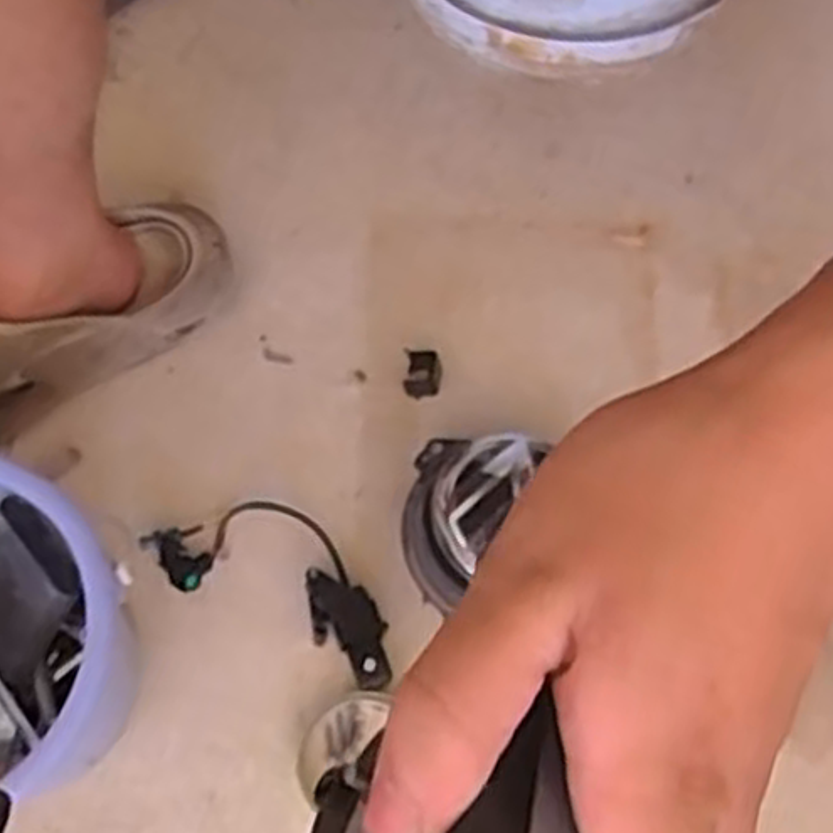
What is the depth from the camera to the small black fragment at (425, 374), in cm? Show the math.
Opposite edges: (421, 349), (421, 399)
Physical span across the line of sight ≈ 3.5 cm
Span in the image = 399 − 349 = 50 px
Focal length ≈ 1130 px
Depth = focal length × physical span / span in the image = 1130 × 3.5 / 50 = 79.1 cm
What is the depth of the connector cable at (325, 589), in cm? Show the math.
Opposite edges: (138, 539), (393, 677)
Physical span across the line of sight ≈ 18.6 cm
Span in the image = √((393 − 138)² + (677 − 539)²) = 290 px
Depth = focal length × physical span / span in the image = 1130 × 18.6 / 290 = 72.5 cm
